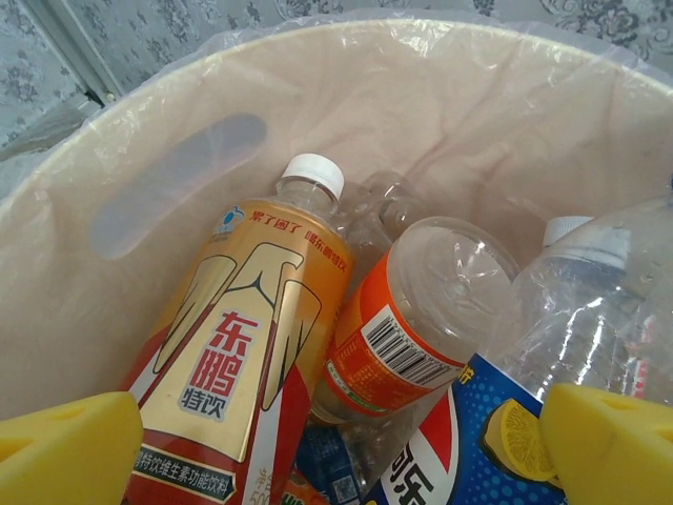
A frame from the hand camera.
If you pan a magnifier downward starting at the photo's top edge, which of the orange barcode label at x=410, y=326 or the lemon slice at x=519, y=440 does it pass over first?
A) the orange barcode label B) the lemon slice

A) the orange barcode label

If this photo were flipped horizontally, which side of the white cap at x=569, y=228 would the orange barcode label at x=410, y=326 appear on, right or left?
A) right B) left

A) right

On the horizontal interval spanning the centers of the white cap at x=569, y=228 and the plastic bottles at x=347, y=347, which end, right or left, is the white cap at x=569, y=228 at?
A) right B) left

A) right

After a left-right flip of the image, is the lemon slice at x=519, y=440 to the right or left of the plastic bottles at x=347, y=347?
A) left B) right

A) left

Would a hand coming straight in from the right edge of the frame pass the lemon slice at x=519, y=440's horizontal position before reaching the orange barcode label at x=410, y=326's?
A) yes B) no

A) yes

